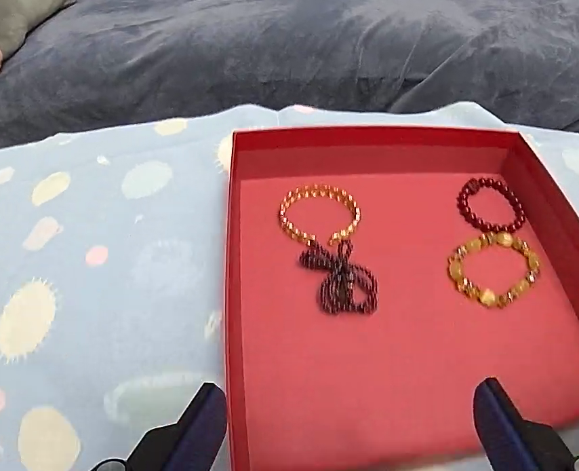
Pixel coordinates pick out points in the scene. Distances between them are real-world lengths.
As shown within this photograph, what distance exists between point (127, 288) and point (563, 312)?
307 mm

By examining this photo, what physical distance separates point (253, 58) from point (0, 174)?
0.510 meters

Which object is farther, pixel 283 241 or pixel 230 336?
pixel 283 241

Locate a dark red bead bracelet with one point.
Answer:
(489, 208)

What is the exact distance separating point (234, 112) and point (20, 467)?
354 millimetres

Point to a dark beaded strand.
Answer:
(344, 284)

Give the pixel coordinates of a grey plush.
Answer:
[1,16]

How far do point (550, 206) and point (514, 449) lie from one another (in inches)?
10.28

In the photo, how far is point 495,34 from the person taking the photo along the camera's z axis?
2.479ft

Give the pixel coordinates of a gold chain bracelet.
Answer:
[320,223]

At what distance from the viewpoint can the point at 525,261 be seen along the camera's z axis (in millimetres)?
279

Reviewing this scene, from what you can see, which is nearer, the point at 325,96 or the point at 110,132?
the point at 110,132

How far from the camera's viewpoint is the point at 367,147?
0.323 meters

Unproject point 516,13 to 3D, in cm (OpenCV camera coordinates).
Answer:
(52.7, -56.2, 80.9)

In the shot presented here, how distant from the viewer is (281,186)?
332mm

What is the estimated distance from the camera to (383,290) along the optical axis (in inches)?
10.46

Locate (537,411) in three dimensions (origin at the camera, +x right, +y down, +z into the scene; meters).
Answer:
(0.147, 0.104, 0.201)

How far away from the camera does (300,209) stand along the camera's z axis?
1.036 feet

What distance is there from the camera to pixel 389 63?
75.1 cm

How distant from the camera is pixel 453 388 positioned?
0.713ft

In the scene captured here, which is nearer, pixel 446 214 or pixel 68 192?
pixel 446 214

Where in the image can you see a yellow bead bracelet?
[494,271]
